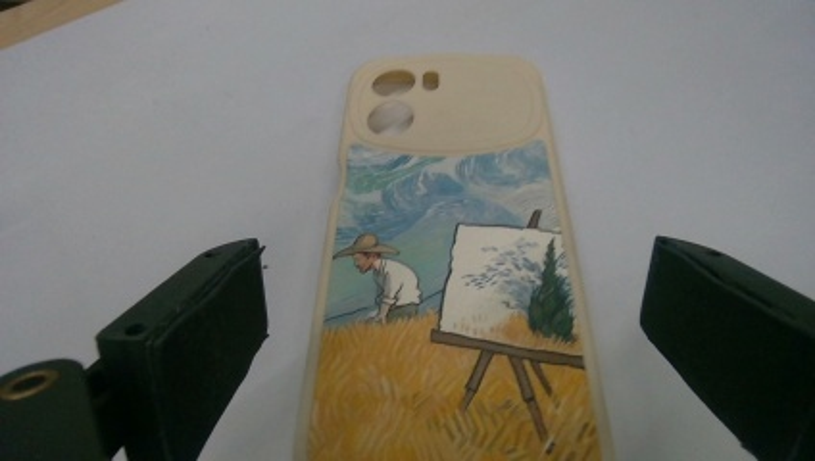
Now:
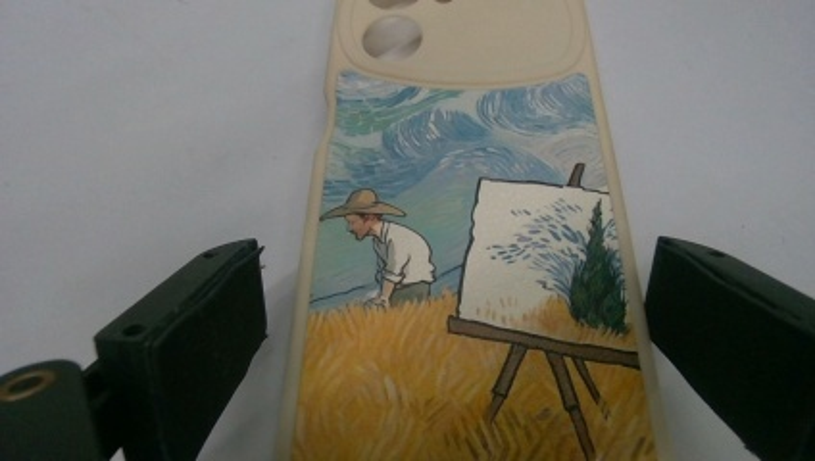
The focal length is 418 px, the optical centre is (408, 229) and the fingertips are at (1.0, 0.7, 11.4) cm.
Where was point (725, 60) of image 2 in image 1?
[664, 127]
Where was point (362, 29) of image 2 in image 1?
[367, 112]
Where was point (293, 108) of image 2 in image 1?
[313, 174]
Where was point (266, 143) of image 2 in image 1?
[291, 201]
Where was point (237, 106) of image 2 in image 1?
[269, 174]
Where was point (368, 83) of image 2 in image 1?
[371, 153]
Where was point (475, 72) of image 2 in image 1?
[455, 142]
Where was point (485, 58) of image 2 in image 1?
[463, 131]
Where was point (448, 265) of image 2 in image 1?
[432, 290]
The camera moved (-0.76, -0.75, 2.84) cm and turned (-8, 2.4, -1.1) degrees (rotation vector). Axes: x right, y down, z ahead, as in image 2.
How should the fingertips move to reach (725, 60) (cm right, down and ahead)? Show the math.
Match in image 1: (664, 127)
Lens distortion: small
Without the rotation = (664, 127) rotated by (8, -2.4, 1.1) degrees = (654, 71)
Shift in x = 654 - 725 = -71 px
Pixels from centre = 654 - 408 = 246 px
Depth = (focal length * move right - pixels from centre * move ahead) / shift = (418 * (-0.76) - 246 * 2.84) / (-71) = (-317.68 - 698.64) / (-71) = -1016.32 / (-71) = 14.3 cm
Right of the camera = (x - centre x) * depth / focal length = (725 - 408) * 14.3 / 418 = 10.8 cm
Down from the camera = (y - centre y) * depth / focal length = (60 - 229) * 14.3 / 418 = -5.8 cm
From the fingertips = (right, down, depth) - fingertips = (10.8, -5.8, 14.3) - (1.0, 0.7, 11.4) = (9.8, -6.5, 2.9) cm
Would closing now pinch that exact spot? no
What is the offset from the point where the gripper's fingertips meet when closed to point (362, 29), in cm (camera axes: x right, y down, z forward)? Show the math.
Match in image 1: (367, 112)
Lens distortion: small, but there's too little parallax to triangulate reliably
Depth ~ 12.8 cm
Right of the camera = (x - centre x) * depth / focal length = (362 - 408) * 12.8 / 418 = -1.4 cm
Down from the camera = (y - centre y) * depth / focal length = (29 - 229) * 12.8 / 418 = -6.1 cm
From the fingertips = (right, down, depth) - fingertips = (-1.4, -6.1, 12.8) - (1.0, 0.7, 11.4) = (-2.4, -6.8, 1.4) cm
Would closing now pinch that exact spot? no
